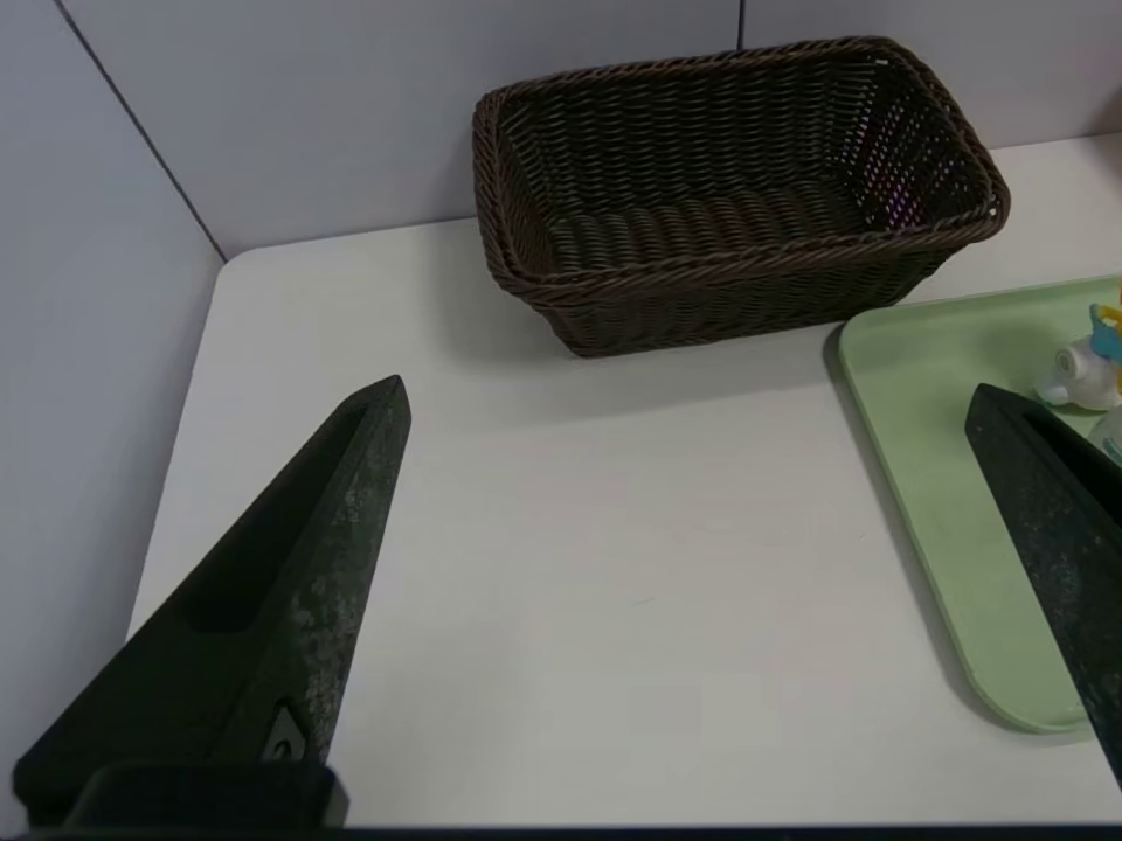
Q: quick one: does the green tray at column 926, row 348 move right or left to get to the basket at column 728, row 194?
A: Left
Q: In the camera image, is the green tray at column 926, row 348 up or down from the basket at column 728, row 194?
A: Down
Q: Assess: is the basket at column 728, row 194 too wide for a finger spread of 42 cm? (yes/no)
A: No
